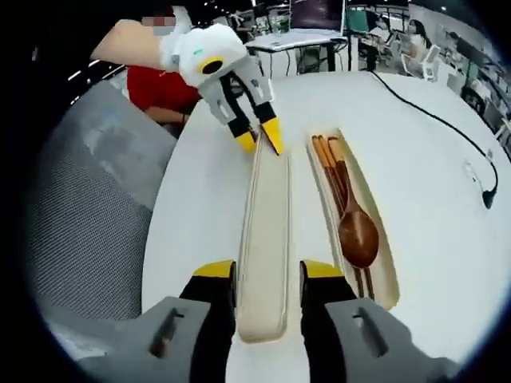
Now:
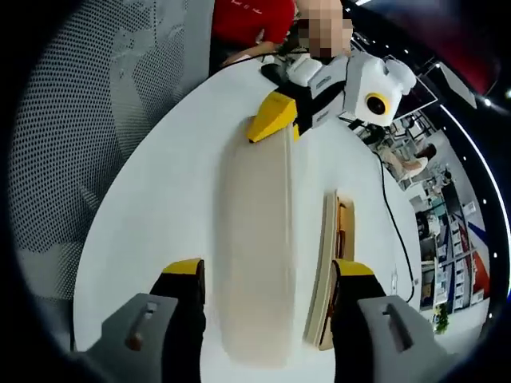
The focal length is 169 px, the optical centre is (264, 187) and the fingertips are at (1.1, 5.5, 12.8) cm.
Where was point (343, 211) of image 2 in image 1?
[334, 143]
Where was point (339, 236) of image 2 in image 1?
[336, 170]
